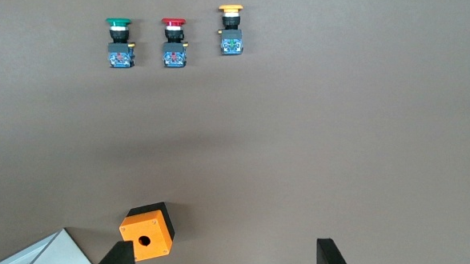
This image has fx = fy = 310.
- how far away is the orange box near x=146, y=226 from the camera in this shot
[centimetres]
= 55.4
- For alignment with the orange box, would you move the gripper left or right?
= left
